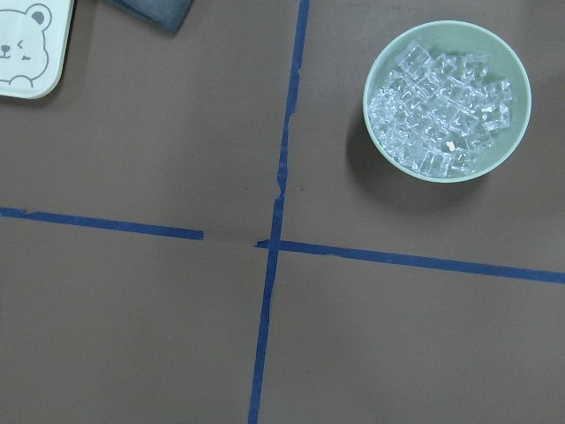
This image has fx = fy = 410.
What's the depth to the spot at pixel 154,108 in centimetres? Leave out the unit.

41.9

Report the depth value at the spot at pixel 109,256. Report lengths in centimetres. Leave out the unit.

41.9

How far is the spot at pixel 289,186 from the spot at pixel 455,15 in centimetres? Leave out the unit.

23.1

